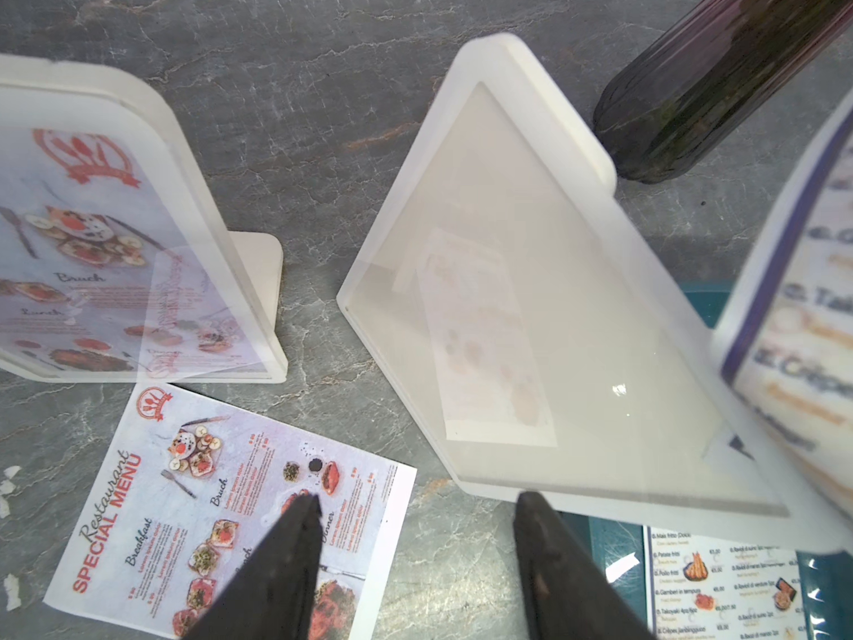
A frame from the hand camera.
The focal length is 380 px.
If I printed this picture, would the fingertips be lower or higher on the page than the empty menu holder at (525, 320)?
lower
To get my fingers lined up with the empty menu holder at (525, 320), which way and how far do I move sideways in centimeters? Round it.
right 4 cm
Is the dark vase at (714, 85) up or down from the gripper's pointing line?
up
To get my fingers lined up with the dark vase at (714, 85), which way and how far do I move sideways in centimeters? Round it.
right 22 cm
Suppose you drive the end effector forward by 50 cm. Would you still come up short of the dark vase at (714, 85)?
no
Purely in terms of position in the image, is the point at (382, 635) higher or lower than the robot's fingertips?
lower
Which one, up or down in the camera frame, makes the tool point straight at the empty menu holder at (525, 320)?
up
